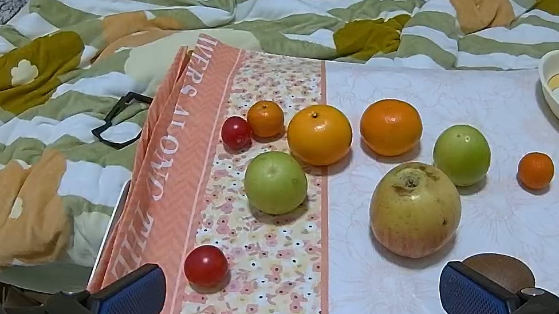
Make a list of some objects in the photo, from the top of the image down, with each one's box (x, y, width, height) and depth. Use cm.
black eyeglasses: [92, 92, 60, 57]; 78.1 cm
orange fruit: [360, 99, 63, 58]; 38.4 cm
orange fruit: [246, 100, 38, 38]; 41.2 cm
orange fruit: [287, 105, 65, 61]; 37.5 cm
red cherry tomato: [221, 116, 31, 35]; 40.4 cm
green apple: [434, 125, 57, 61]; 35.1 cm
green apple: [244, 151, 64, 64]; 33.6 cm
orange fruit: [517, 152, 37, 38]; 35.6 cm
green apple: [370, 162, 91, 96]; 29.4 cm
red cherry tomato: [184, 245, 45, 43]; 30.3 cm
brown kiwi: [462, 253, 73, 39]; 27.1 cm

